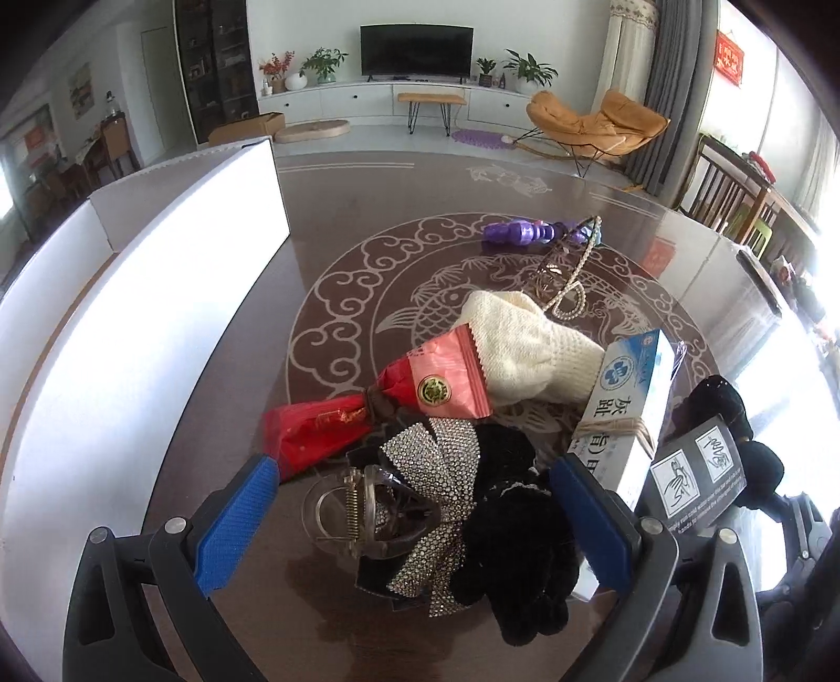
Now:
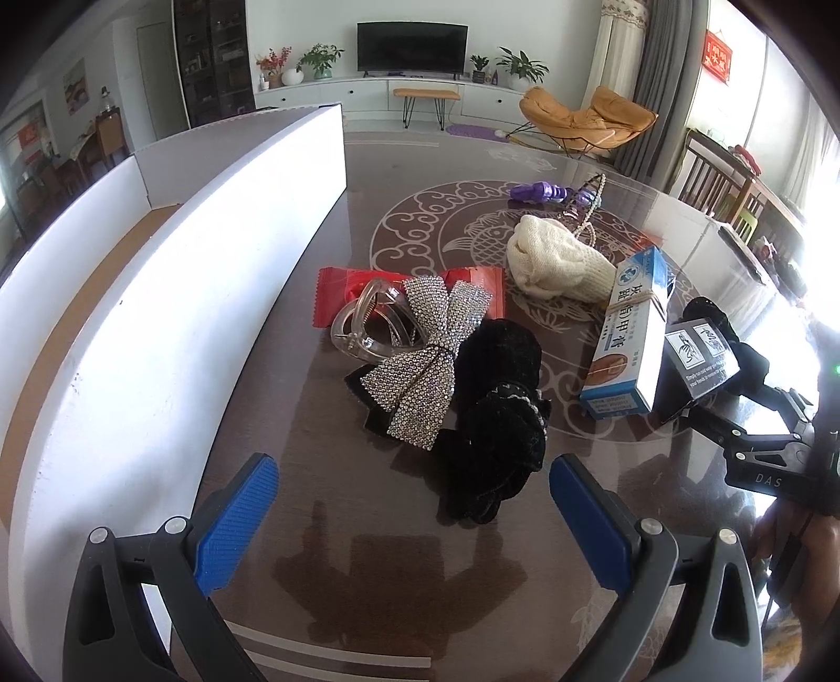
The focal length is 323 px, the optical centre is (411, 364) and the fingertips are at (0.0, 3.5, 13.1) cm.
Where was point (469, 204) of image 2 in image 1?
[428, 253]
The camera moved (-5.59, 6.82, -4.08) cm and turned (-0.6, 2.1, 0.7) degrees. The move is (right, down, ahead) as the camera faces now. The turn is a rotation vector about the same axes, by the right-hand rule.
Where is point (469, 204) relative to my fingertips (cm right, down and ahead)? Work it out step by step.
Same point in image 1: (428, 253)
Lens distortion: too large to triangulate
Depth by eye ≈ 29.6 cm
Right of the camera ≈ 5.9 cm
Down from the camera ≈ -16.3 cm
Offset = (right, down, depth) − fingertips = (5.9, -16.3, 29.6) − (0.0, 3.5, 13.1) = (5.9, -19.8, 16.5) cm
Is that point where the fingertips would close? no
